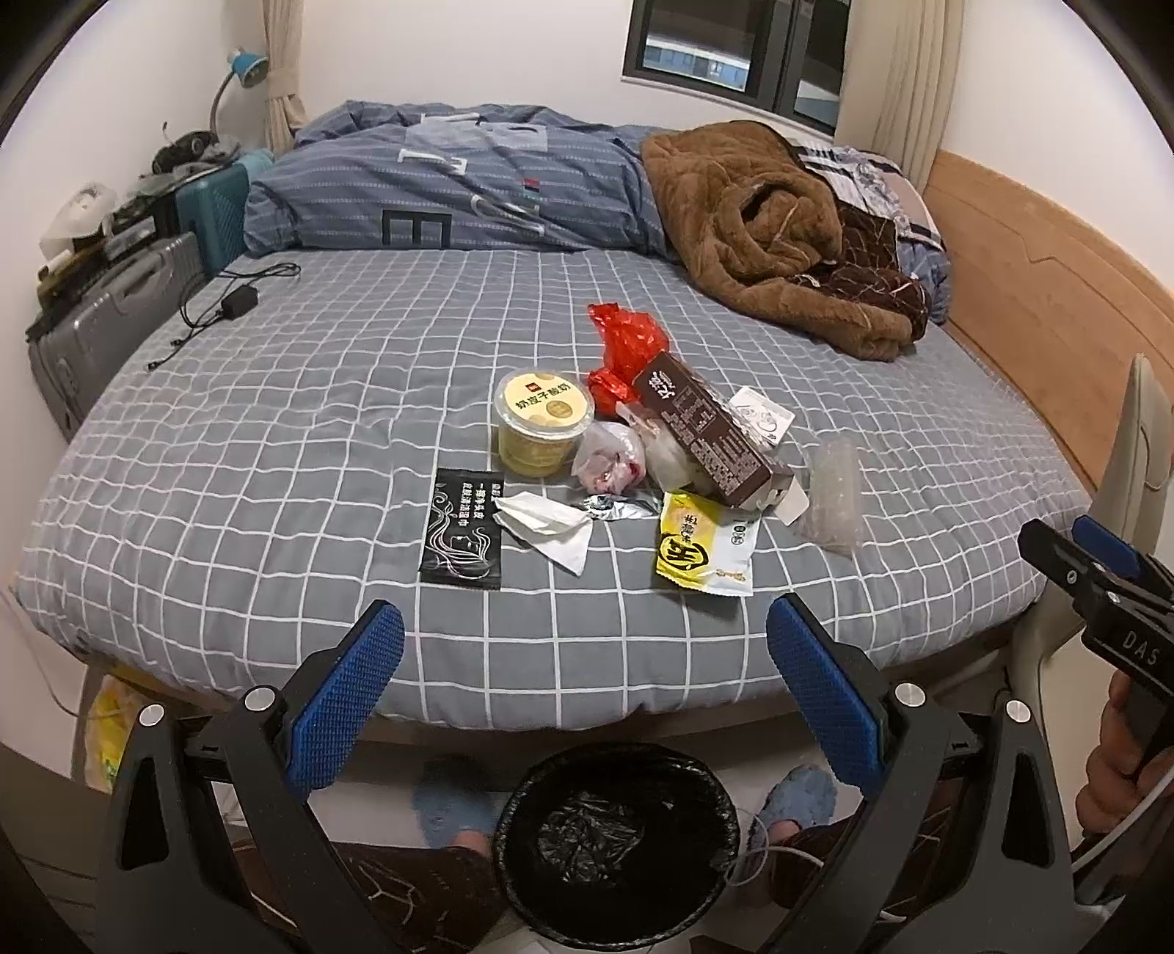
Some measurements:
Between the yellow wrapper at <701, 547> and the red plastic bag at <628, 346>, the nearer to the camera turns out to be the yellow wrapper.
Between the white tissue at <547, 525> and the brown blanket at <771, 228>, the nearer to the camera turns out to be the white tissue.
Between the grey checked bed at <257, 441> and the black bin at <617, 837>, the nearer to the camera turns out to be the grey checked bed.
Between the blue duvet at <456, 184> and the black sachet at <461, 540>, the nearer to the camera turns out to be the black sachet.
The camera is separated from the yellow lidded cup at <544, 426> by 0.363 meters.
